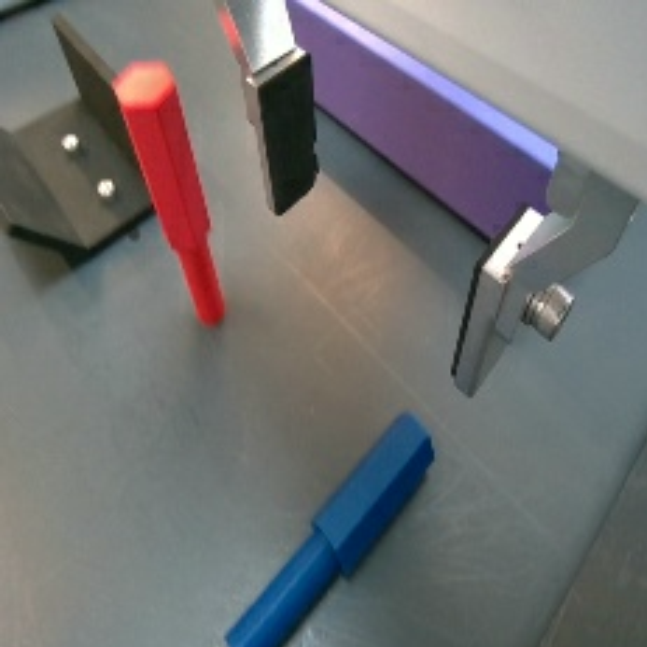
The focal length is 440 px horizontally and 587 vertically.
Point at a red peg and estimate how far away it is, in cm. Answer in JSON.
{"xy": [147, 96], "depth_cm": 15.7}
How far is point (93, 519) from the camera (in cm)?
19.2
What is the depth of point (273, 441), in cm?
20.9
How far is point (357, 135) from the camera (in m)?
0.314
